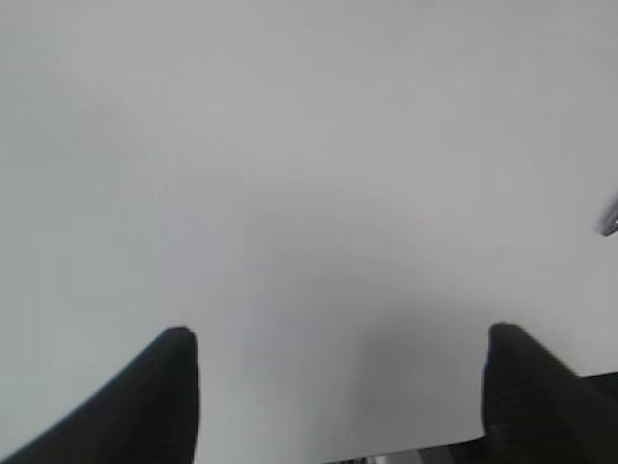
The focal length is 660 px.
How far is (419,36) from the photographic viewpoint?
1.118 ft

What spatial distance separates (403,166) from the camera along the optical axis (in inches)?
13.66

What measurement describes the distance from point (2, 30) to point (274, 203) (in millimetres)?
166

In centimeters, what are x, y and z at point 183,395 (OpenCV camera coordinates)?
(-2.0, 2.7, 11.0)

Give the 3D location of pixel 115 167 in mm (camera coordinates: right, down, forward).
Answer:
(-101, -34, 348)

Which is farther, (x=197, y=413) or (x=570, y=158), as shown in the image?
(x=570, y=158)

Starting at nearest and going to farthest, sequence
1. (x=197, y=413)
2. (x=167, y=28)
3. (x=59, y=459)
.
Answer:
(x=59, y=459), (x=197, y=413), (x=167, y=28)

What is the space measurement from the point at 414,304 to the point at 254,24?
0.558 ft

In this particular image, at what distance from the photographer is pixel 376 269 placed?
352mm

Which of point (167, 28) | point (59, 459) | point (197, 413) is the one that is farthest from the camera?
point (167, 28)

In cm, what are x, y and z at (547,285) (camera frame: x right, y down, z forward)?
(12.8, 2.9, 35.2)

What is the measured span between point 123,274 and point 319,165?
0.118 m

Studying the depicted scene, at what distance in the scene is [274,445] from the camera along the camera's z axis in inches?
14.23

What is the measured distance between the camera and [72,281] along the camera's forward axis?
0.354 meters

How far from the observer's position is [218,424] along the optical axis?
360mm

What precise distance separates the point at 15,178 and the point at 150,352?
27.7cm

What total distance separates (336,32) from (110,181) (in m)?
0.142

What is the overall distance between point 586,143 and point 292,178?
0.157m

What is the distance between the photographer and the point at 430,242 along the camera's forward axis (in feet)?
1.150

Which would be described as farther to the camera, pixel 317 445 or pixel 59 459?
pixel 317 445

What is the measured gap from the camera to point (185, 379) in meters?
0.110

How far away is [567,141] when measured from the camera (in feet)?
1.132

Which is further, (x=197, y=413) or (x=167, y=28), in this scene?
(x=167, y=28)
